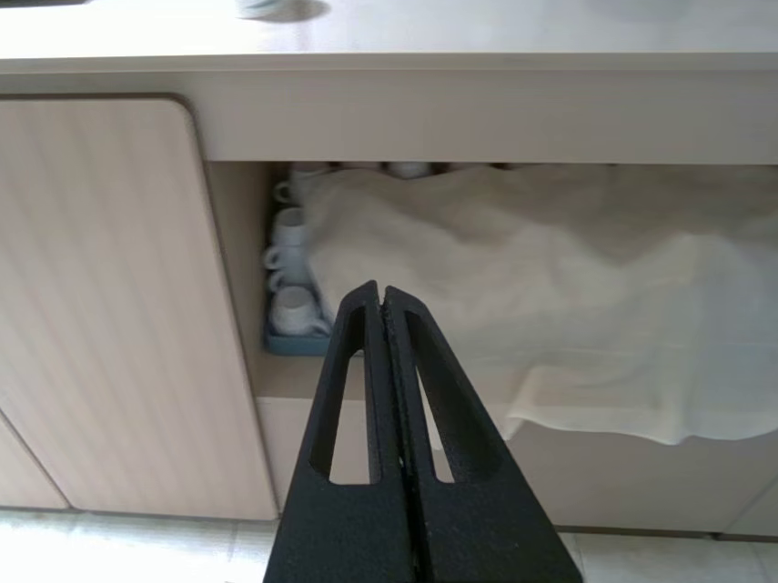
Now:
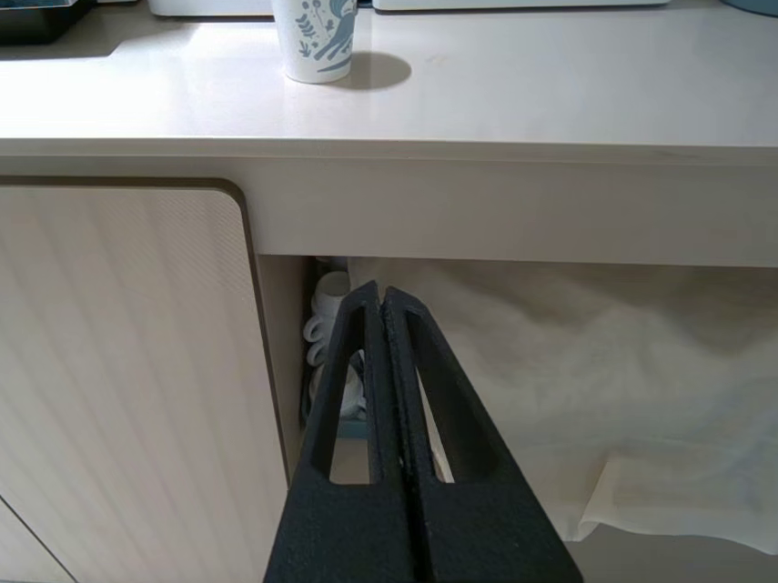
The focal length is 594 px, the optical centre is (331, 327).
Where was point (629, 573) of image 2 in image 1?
[561, 479]
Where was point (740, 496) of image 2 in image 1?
[643, 393]
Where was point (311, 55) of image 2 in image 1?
out of view
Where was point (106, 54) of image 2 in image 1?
[83, 3]
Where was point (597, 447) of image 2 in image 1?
[521, 356]
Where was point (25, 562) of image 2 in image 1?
[25, 486]
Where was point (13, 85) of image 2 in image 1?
[9, 29]
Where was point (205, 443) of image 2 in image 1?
[176, 347]
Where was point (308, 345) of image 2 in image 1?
[268, 272]
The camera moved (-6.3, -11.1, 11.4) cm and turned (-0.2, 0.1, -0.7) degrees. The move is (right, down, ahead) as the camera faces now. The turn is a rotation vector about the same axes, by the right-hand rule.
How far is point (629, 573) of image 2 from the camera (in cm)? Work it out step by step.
Same point in image 1: (561, 479)
Lens distortion: small
With the camera's turn undone = (561, 479) rotated by (0.2, -0.1, 0.7) degrees = (558, 479)
Disparity in y = 479 - 573 = -94 px
Pixels from centre = 479 - 327 = 152 px
Depth = (focal length × move down - pixels from centre × move ahead) / disparity = (594 × (-11.1) - 152 × 11.4) / (-94) = (-6593.4 - 1732.8) / (-94) = -8326.2 / (-94) = 88.6 cm
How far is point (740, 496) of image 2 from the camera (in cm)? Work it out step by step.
Same point in image 1: (643, 393)
Lens distortion: small
With the camera's turn undone = (643, 393) rotated by (0.2, -0.1, 0.7) degrees = (641, 395)
Disparity in y = 395 - 496 = -101 px
Pixels from centre = 395 - 327 = 68 px
Depth = (focal length × move down - pixels from centre × move ahead) / disparity = (594 × (-11.1) - 68 × 11.4) / (-101) = (-6593.4 - 775.2) / (-101) = -7368.6 / (-101) = 73.0 cm
